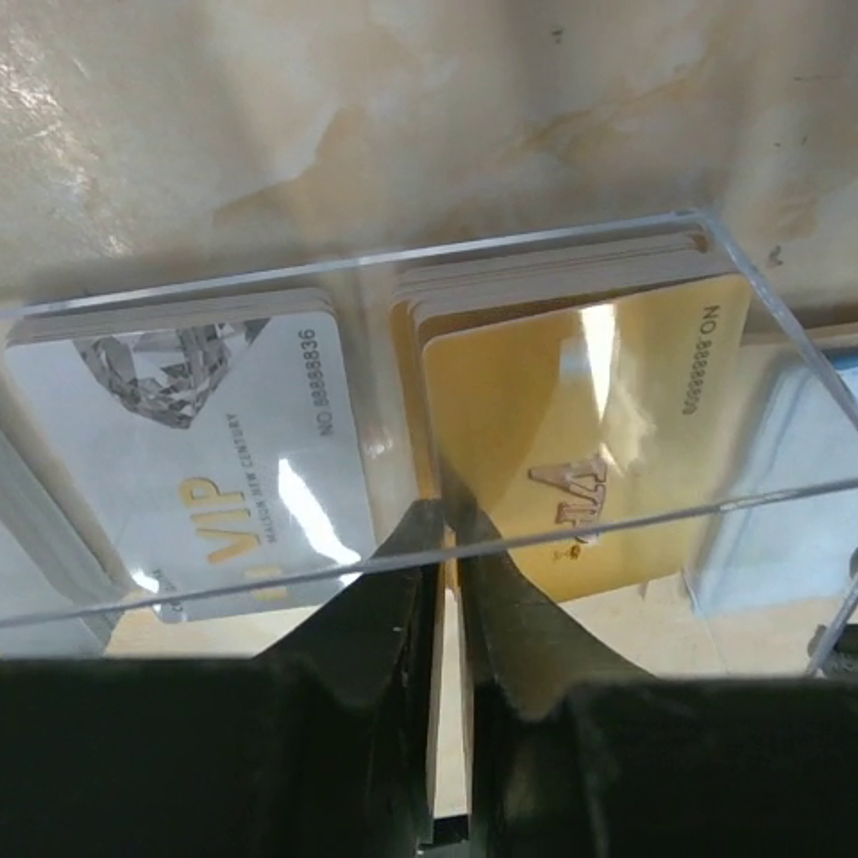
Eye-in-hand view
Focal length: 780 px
aim check on the gold card at column 583, row 424, tolerance 5 cm
Answer:
Yes.
Compute the distance along the gripper's forward axis from the finger tips to the gold card at column 583, row 424. Tell me briefly.
Answer:
The gold card at column 583, row 424: 0.9 cm.
